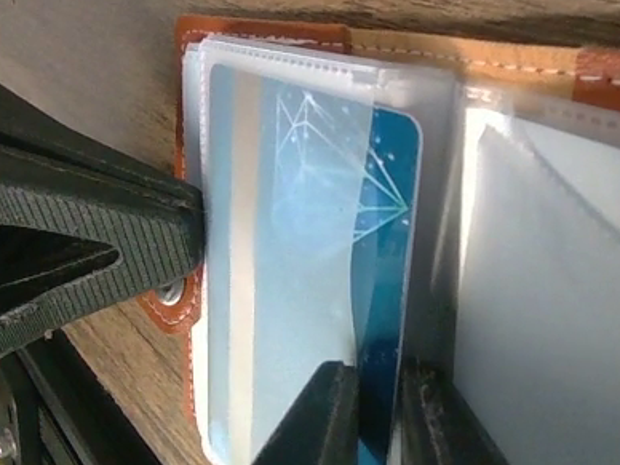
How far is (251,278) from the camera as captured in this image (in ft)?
0.392

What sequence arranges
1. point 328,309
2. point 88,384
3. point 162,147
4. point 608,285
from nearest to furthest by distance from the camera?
point 608,285 < point 328,309 < point 162,147 < point 88,384

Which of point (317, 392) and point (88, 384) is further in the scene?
point (88, 384)

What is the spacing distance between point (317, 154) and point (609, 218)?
0.045 meters

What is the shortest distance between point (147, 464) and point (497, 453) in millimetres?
191

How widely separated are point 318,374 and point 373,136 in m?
0.034

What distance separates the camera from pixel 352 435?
0.083 metres

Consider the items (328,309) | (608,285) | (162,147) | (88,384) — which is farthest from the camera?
(88,384)

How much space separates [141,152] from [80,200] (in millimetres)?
55

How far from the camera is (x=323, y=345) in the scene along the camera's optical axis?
0.104 meters

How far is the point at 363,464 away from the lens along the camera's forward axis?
10.0 cm

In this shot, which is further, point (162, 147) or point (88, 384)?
point (88, 384)

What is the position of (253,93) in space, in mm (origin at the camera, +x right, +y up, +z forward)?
(-10, 24, 108)

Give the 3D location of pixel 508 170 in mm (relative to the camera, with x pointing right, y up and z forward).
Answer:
(25, 8, 76)

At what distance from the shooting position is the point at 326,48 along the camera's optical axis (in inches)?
4.07

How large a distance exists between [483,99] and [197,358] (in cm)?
9.5

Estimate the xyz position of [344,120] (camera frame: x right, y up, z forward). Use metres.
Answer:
(0.005, 0.016, 0.089)

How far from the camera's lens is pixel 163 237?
0.414ft

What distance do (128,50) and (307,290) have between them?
0.318ft

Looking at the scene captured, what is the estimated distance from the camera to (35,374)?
308 mm

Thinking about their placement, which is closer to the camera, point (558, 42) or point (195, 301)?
point (558, 42)

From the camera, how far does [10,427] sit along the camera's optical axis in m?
0.322

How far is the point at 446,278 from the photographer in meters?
0.087
